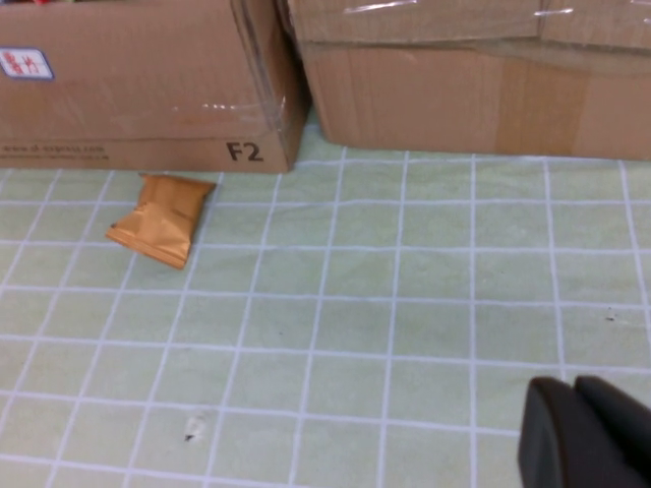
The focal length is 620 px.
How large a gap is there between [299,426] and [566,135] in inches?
10.11

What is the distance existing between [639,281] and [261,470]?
0.245m

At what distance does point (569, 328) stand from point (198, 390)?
222 millimetres

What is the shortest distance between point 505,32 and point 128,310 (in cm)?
29.4

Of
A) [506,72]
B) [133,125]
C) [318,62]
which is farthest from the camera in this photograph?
[133,125]

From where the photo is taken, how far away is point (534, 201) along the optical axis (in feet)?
1.360

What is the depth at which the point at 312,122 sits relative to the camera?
495 millimetres

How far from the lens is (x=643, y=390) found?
1.084ft

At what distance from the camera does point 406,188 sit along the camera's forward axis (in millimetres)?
441

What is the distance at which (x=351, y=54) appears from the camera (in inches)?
15.49

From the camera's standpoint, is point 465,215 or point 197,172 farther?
point 197,172

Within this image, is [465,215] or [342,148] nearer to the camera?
[465,215]

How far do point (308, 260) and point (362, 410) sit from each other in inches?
4.47

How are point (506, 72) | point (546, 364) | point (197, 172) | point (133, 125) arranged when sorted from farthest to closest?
point (197, 172) > point (133, 125) > point (506, 72) > point (546, 364)

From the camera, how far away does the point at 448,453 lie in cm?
32.9

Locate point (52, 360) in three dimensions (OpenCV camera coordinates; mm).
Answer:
(-178, 67, 408)

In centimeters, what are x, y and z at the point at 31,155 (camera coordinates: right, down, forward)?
(-24.0, -8.5, 51.2)

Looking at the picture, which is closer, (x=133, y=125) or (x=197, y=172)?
(x=133, y=125)

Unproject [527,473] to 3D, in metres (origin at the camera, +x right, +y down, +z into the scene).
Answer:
(0.038, 0.040, 0.114)

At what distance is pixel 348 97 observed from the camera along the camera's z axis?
16.81 inches

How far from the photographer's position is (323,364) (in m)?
0.372

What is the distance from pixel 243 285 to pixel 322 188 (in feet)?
0.315

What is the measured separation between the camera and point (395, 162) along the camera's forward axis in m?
0.457
